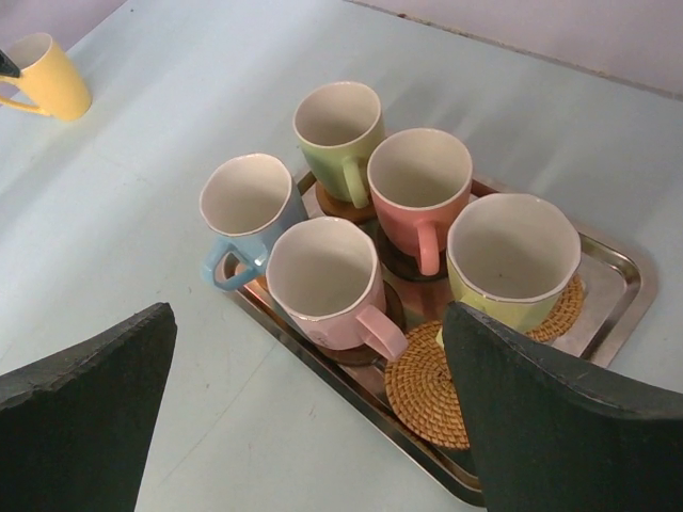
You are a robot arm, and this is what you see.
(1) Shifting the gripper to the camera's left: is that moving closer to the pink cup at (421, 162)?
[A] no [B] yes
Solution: [A]
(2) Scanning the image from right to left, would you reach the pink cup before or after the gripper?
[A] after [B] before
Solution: [B]
